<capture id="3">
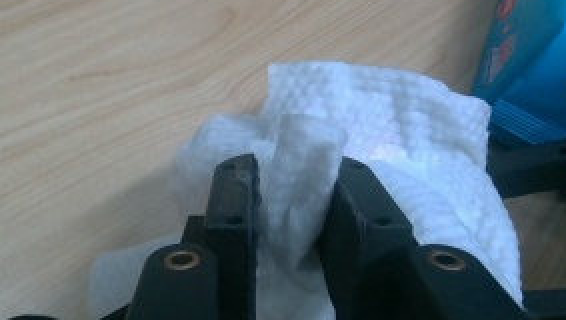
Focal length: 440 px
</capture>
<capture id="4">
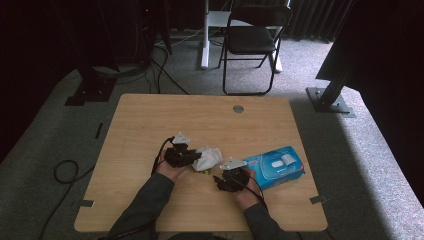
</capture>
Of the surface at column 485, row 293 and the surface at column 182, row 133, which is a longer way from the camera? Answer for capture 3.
My answer is the surface at column 182, row 133.
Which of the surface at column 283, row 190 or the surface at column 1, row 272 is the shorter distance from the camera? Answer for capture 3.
The nearer one is the surface at column 283, row 190.
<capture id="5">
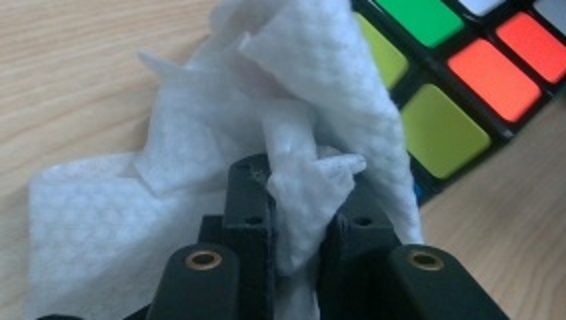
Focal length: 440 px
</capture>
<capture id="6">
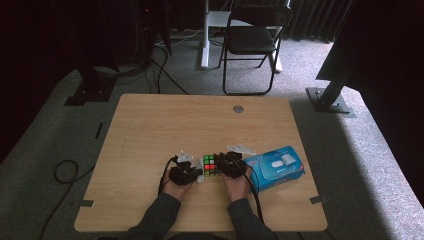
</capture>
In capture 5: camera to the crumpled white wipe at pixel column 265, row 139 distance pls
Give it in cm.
I'd estimate 8.9 cm.
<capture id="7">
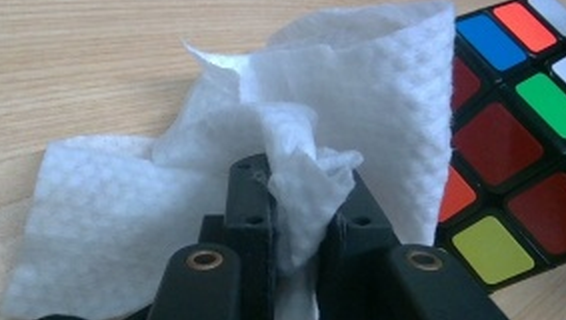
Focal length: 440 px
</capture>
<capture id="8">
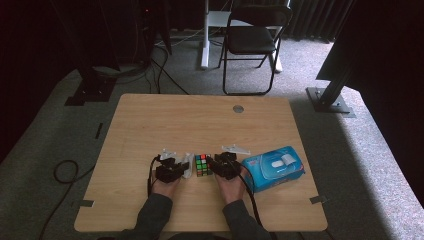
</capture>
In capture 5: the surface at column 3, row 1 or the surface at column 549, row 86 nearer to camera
Going with the surface at column 549, row 86.
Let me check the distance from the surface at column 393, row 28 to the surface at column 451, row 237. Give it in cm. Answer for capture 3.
My estimate is 20.2 cm.
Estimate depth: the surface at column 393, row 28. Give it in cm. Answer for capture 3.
Close to 27.4 cm.
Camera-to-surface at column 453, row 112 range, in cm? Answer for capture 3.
13.9 cm from the camera.
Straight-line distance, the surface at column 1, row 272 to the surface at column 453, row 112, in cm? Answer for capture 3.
15.5 cm or so.
